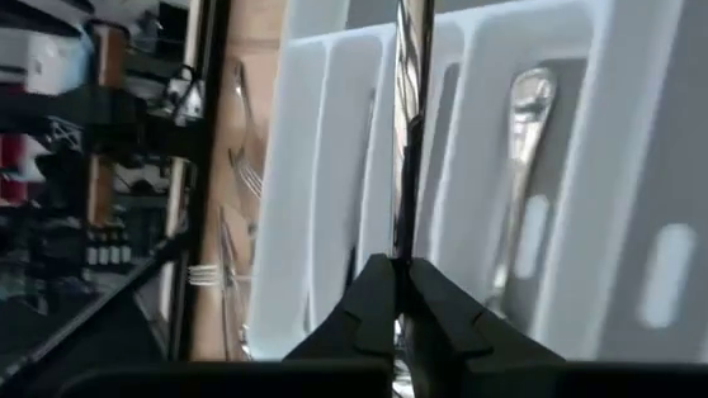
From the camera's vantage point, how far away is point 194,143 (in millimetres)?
573

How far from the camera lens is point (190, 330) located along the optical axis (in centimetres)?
62.9

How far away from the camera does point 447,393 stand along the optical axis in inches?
2.61

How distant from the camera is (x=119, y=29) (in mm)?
1489

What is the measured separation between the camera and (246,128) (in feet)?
1.658

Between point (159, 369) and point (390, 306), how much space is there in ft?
0.146

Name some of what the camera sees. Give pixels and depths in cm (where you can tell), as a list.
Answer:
- slim silver utensil [405,128]
- spoon [524,166]: 20.4 cm

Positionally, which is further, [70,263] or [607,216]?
[70,263]

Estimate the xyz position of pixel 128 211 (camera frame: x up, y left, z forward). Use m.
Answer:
(-0.055, 1.022, 1.884)

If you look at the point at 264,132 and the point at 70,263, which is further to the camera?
the point at 70,263

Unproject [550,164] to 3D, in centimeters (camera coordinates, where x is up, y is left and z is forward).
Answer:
(1.7, -9.4, 19.5)

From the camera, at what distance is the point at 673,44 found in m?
0.163

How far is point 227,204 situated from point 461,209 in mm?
397

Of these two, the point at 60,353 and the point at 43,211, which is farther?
the point at 43,211

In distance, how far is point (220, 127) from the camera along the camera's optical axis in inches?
22.72

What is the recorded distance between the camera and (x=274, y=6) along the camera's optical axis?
461 mm

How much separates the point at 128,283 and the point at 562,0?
58.3cm

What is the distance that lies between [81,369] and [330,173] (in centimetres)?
49.9
